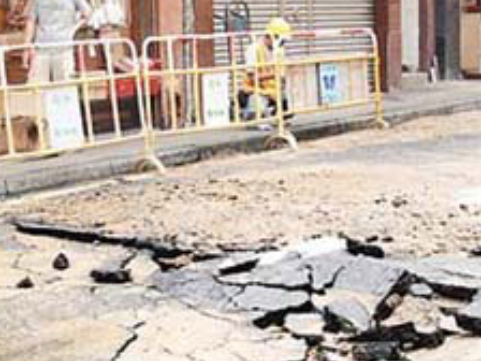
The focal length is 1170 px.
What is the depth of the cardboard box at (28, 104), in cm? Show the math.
Edge pixels: (8, 103), (44, 103)
Actual size ≈ 32.0 cm
Apparent size = 44 − 8 = 36 px
Distance from the camera = focal length × actual size / apparent size = 1170 × 32.0 / 36 = 1040.0 cm
